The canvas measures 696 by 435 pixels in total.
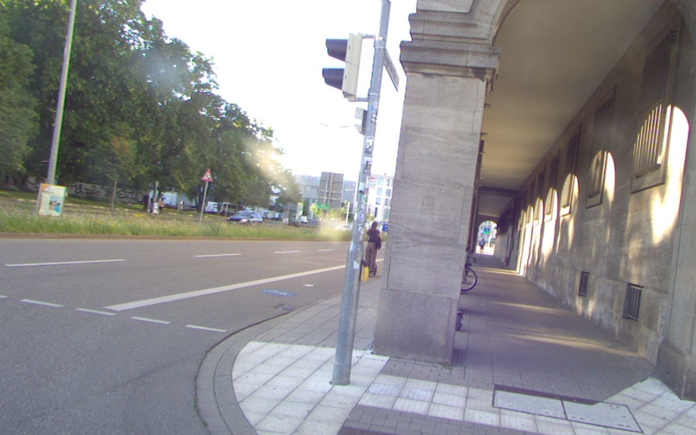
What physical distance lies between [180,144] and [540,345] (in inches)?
2207

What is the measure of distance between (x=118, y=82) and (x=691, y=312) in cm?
4558

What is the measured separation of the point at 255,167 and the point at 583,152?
62.8 m

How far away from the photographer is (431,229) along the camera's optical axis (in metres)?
5.86

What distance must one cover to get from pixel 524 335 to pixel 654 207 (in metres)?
2.62

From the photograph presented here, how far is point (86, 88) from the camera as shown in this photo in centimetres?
4208

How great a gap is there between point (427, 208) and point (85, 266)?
7.72 m

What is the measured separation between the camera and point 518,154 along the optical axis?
880 inches

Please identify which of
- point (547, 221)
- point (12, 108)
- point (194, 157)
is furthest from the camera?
point (194, 157)

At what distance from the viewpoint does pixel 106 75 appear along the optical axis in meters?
45.3

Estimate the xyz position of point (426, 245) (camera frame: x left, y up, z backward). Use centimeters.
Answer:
(-90, -31, -587)

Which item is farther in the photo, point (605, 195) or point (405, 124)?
point (605, 195)

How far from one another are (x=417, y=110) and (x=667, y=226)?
147 inches

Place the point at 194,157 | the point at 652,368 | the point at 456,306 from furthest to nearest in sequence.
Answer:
1. the point at 194,157
2. the point at 652,368
3. the point at 456,306

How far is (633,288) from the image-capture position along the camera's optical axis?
26.1 ft

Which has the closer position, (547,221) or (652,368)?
(652,368)

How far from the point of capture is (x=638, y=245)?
7774mm

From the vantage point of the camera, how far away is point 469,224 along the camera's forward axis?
5728 mm

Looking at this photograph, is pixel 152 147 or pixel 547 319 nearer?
pixel 547 319

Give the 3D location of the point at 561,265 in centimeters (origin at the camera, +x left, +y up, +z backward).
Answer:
(-603, -130, -1434)

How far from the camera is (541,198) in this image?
21916 millimetres

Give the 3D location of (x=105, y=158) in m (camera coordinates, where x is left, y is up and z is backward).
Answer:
(18.57, 4.31, -42.64)

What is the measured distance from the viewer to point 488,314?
386 inches
